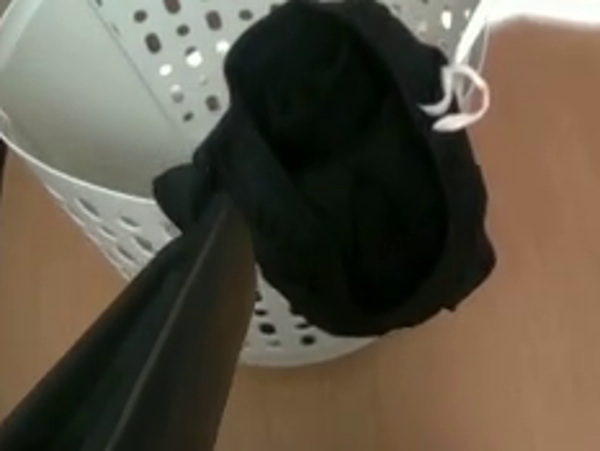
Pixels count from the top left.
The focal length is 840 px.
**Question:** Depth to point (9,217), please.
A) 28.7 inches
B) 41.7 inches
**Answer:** B

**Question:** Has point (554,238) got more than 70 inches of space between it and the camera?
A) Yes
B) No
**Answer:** B

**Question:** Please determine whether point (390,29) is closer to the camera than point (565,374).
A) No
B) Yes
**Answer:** B

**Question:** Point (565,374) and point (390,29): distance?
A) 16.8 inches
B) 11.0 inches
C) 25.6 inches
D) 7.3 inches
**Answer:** A

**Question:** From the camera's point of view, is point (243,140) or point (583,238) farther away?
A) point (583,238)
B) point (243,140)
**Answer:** A

